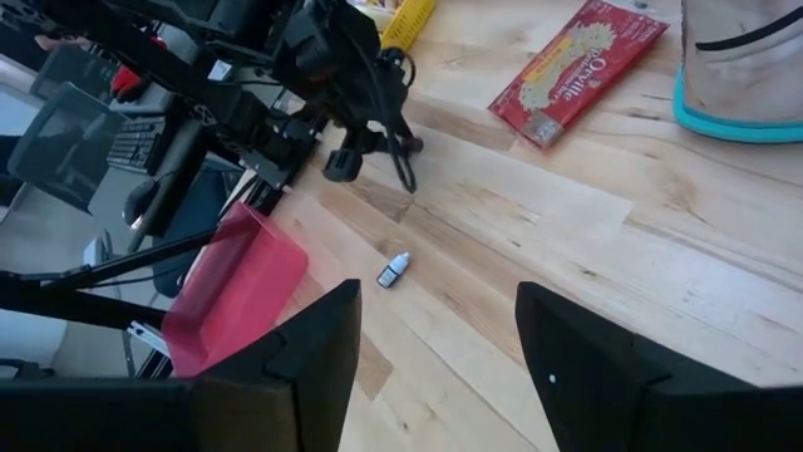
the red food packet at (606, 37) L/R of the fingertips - right
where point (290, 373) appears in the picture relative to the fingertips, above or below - below
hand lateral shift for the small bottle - left by 1.8 centimeters
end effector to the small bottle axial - 33.6 centimeters
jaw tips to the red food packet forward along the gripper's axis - 36.7 centimeters
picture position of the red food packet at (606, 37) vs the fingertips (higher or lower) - higher
